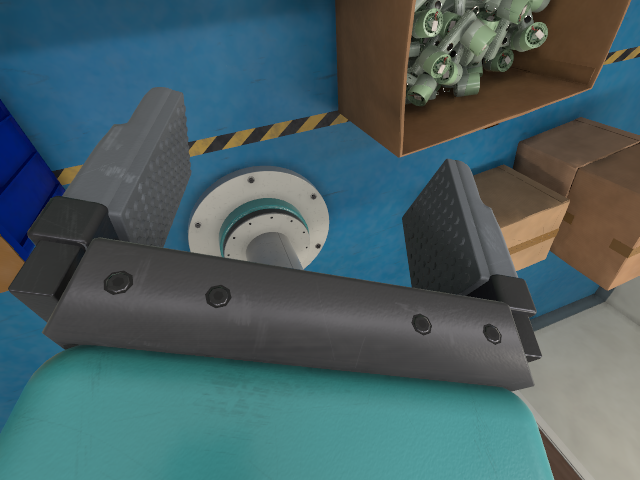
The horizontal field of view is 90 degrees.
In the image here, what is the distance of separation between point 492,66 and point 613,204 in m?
0.69

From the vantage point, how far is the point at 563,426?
214.1 cm

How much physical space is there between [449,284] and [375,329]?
0.166ft

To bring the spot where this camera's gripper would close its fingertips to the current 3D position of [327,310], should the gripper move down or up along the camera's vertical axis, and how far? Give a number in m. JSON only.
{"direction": "down", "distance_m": 0.044}

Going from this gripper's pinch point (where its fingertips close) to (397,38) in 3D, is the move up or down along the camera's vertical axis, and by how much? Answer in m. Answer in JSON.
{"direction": "up", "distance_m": 0.389}

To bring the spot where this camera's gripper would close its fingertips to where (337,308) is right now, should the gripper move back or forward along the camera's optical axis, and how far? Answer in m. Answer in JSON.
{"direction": "back", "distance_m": 0.061}

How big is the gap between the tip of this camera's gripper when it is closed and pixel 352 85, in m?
0.92

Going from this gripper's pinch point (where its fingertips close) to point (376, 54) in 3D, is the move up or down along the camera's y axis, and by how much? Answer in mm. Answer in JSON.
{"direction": "up", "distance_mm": 411}

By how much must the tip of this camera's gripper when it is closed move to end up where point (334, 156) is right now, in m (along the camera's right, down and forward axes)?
(0.057, -0.280, 1.062)

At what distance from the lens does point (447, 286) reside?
0.11 m

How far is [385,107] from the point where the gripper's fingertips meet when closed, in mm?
742

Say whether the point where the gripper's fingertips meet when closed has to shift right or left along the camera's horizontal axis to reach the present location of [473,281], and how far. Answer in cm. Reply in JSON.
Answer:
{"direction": "right", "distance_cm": 4.8}

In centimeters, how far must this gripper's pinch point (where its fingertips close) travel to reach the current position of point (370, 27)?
79.6

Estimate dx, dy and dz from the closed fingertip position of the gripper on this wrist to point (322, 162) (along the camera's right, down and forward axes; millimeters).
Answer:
(12, -257, 1060)

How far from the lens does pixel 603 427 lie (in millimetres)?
2116

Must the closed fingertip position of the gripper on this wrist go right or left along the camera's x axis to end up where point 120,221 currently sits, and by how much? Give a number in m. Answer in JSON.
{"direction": "left", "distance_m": 0.044}

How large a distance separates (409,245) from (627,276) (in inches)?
66.74

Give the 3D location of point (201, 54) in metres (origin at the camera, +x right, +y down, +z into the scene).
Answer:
(-0.321, -0.502, 0.869)

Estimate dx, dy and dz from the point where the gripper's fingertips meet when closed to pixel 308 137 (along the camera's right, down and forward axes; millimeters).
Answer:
(-37, -325, 984)

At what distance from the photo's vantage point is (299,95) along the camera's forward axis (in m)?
1.02
